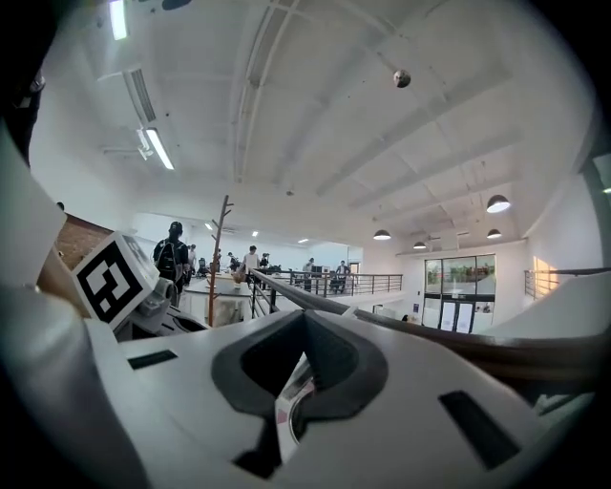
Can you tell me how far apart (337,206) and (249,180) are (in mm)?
2943

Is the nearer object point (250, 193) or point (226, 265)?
point (250, 193)

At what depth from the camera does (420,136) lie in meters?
2.03

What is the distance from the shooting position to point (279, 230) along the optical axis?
419.7 cm

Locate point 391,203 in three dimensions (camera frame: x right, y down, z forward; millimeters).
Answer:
(2839, -1229, 4331)

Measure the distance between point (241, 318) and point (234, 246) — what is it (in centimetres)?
286.7

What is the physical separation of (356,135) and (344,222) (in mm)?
2898

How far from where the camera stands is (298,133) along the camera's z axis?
2.45 meters

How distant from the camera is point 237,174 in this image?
133.78 inches

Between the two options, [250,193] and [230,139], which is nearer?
[230,139]

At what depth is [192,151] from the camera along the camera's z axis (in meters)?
2.51

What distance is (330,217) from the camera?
4.74 m

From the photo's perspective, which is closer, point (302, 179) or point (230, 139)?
point (230, 139)

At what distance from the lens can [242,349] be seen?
5.6 centimetres

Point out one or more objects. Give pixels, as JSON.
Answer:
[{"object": "tea bag", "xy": [285, 414]}]

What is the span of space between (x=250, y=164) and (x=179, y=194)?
7.463 ft

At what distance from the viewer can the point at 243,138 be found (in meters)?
2.32

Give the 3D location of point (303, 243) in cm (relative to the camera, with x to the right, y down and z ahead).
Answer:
(-14.2, 8.9, 521.6)
